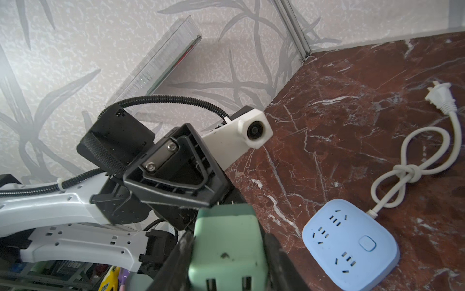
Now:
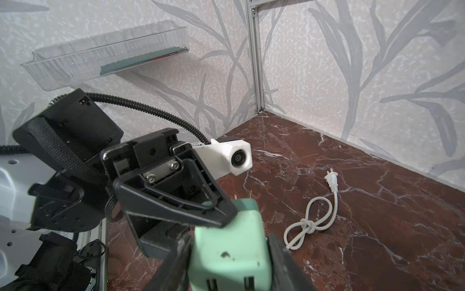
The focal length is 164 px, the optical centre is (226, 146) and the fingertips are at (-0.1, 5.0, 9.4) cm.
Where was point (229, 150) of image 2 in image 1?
[241, 126]
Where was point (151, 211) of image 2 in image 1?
[153, 198]
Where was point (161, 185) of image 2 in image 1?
[160, 171]
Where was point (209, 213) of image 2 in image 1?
[201, 193]
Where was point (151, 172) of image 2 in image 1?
[150, 160]
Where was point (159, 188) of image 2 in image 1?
[157, 176]
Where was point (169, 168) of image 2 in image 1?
[169, 151]
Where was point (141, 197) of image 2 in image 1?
[139, 187]
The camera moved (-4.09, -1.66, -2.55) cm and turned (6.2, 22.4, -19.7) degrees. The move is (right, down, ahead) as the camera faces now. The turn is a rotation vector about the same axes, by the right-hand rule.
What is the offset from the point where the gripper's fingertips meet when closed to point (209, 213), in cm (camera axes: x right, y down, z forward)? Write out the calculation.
Match in image 1: (201, 193)
Lens distortion: small
Without the rotation = (201, 193) rotated by (-6.2, -22.4, 19.7) degrees = (103, 197)
Parallax in x = 103 - 209 = -106 px
Pixels from centre = 103 - 226 = -123 px
Depth = (focal length · move right - pixels from centre · move ahead) / parallax = (164 · (-4.09) - (-123) · (-2.55)) / (-106) = (-670.76 - 313.65) / (-106) = -984.41 / (-106) = 9.3 cm
Right of the camera ≈ -1.0 cm
Down from the camera ≈ 3.6 cm
Offset = (right, down, depth) - fingertips = (-1.0, 3.6, 9.3) - (-0.1, 5.0, 9.4) = (-0.9, -1.4, -0.1) cm
Would the fingertips close on that exact spot? maybe
